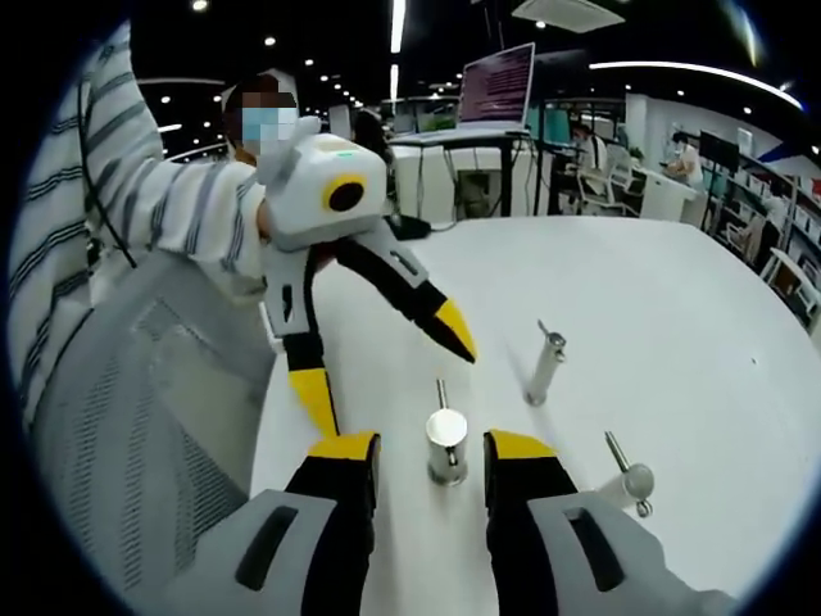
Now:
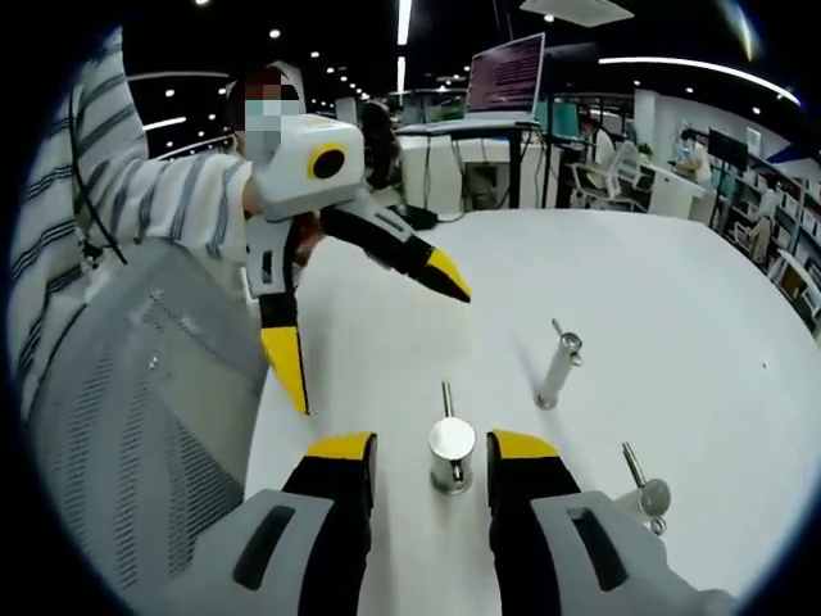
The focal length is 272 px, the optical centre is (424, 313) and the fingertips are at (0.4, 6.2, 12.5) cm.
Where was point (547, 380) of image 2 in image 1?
[535, 378]
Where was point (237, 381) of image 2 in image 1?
[238, 384]
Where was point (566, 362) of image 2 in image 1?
[552, 360]
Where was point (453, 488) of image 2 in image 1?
[449, 479]
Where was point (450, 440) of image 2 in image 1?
[445, 430]
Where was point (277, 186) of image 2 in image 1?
[291, 216]
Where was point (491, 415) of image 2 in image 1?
[484, 411]
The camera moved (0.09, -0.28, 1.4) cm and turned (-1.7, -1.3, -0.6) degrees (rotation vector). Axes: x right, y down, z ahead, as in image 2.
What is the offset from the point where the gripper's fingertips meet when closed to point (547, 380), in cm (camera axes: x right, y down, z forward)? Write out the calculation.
In image 1: (535, 378)
Lens distortion: small
Without the rotation = (535, 378) rotated by (1.7, 1.3, 0.6) degrees = (541, 371)
Shift in y = 371 − 380 = -9 px, too small to triangulate
Estimated depth ≈ 16.4 cm
Right of the camera ≈ 8.1 cm
Down from the camera ≈ 4.4 cm
From the fingertips = (right, down, depth) − fingertips = (8.1, 4.4, 16.4) − (0.4, 6.2, 12.5) = (7.7, -1.8, 3.9) cm
Would closing now pinch that exact spot? no
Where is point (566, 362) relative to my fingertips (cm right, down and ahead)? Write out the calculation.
In image 1: (552, 360)
Lens distortion: too large to triangulate
Estimated depth ≈ 14.2 cm
Right of the camera ≈ 8.3 cm
Down from the camera ≈ 2.9 cm
From the fingertips = (right, down, depth) − fingertips = (8.3, 2.9, 14.2) − (0.4, 6.2, 12.5) = (7.9, -3.3, 1.7) cm
Would closing now pinch that exact spot? no
